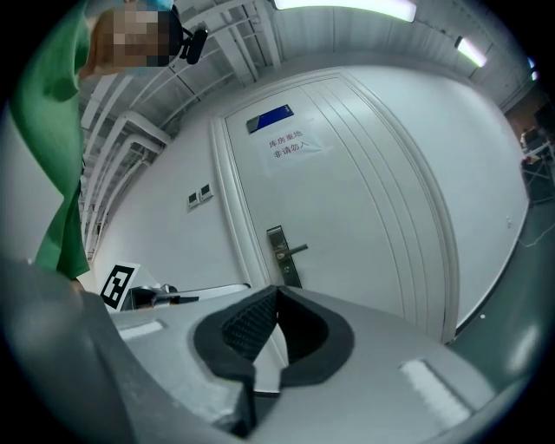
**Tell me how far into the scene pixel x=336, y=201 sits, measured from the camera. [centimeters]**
about 58.6 cm

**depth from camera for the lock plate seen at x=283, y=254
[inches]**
about 23.7 in

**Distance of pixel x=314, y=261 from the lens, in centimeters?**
about 57.7 cm

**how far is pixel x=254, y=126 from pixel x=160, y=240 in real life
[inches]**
about 40.9 in

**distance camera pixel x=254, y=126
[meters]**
about 0.740 m

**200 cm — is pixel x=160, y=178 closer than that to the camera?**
yes

